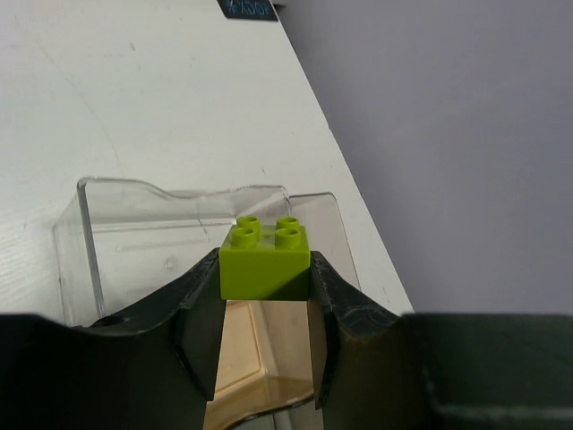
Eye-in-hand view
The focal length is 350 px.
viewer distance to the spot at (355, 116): 0.54m
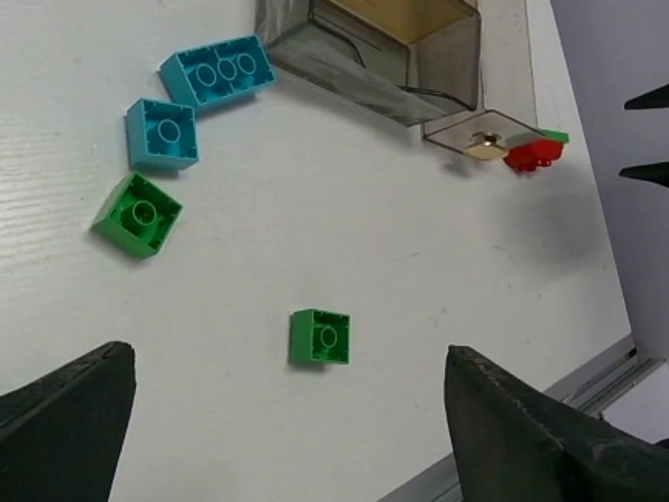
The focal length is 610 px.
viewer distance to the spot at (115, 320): 0.31m
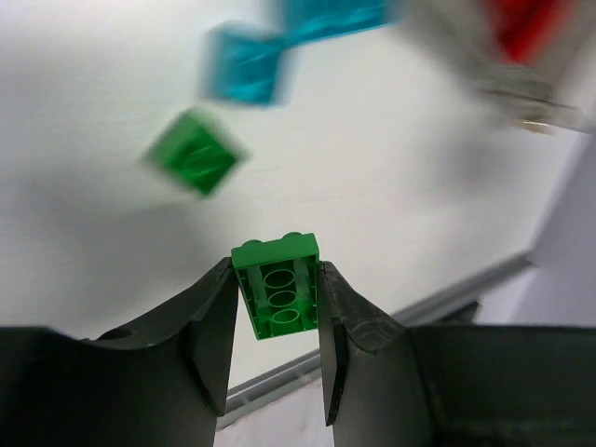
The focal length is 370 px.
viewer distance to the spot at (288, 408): 0.37m
